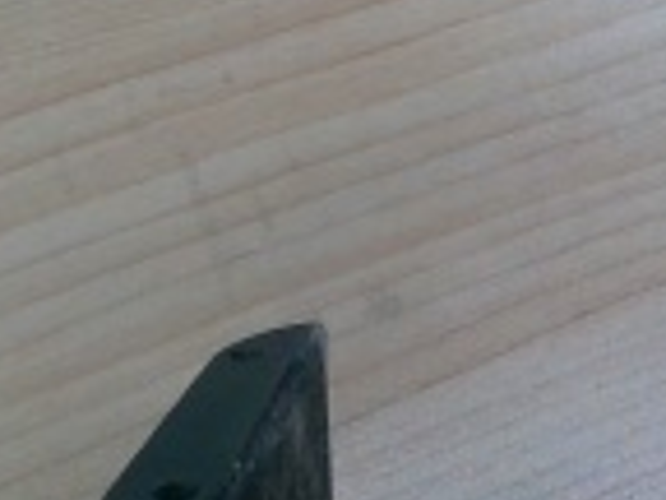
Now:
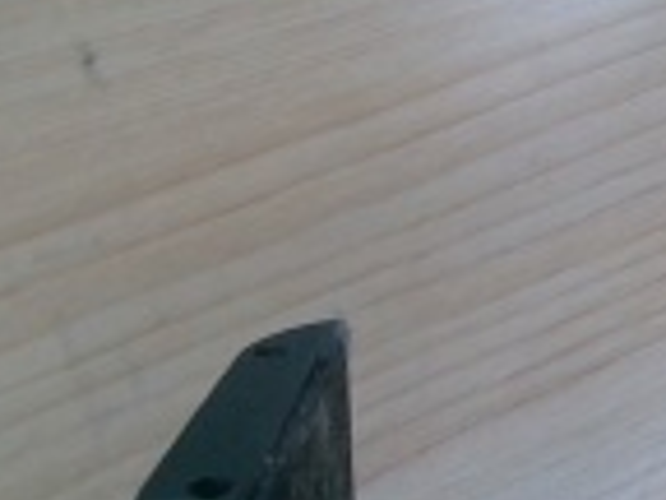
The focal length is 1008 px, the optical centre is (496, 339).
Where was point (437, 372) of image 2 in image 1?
[596, 234]
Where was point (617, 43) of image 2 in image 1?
out of view
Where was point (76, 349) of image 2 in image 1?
[204, 188]
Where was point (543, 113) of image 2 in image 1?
out of view
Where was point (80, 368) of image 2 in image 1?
[209, 208]
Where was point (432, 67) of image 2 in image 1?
out of view
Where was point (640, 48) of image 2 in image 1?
out of view
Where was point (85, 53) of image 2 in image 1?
out of view
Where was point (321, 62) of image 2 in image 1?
out of view
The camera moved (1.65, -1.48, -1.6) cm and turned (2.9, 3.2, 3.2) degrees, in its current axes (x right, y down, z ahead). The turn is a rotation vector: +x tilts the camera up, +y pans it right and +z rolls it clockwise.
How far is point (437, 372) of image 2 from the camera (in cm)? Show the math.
Same point in image 1: (596, 234)
Lens distortion: small
Corrected for the turn = (596, 234) rotated by (-2.9, -3.2, -3.2) degrees = (535, 282)
Disparity in x = 535 − 437 = 98 px
Pixels from centre = 535 − 496 = 39 px
Depth = (focal length × move right − pixels from centre × move ahead) ÷ disparity = (1008 × 1.65 − 39 × (-1.6)) ÷ 98 = (1663.2 − (-62.4)) ÷ 98 = 1725.6 ÷ 98 = 17.6 cm
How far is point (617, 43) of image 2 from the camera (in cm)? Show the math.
Same point in image 1: out of view, so can't triangulate
Estimated depth ≈ 22.3 cm
